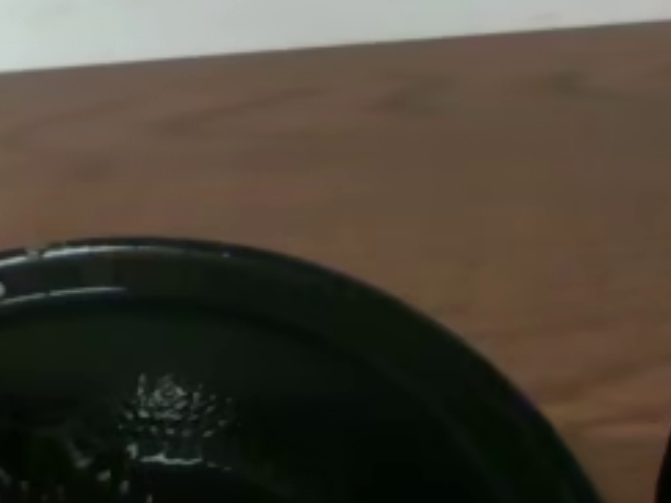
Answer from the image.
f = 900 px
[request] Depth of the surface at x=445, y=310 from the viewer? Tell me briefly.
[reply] It's about 38.5 centimeters away.
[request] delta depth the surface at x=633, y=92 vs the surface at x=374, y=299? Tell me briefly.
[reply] 18.7 centimeters farther.
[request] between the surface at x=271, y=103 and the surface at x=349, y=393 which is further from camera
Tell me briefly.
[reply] Probably the surface at x=271, y=103.
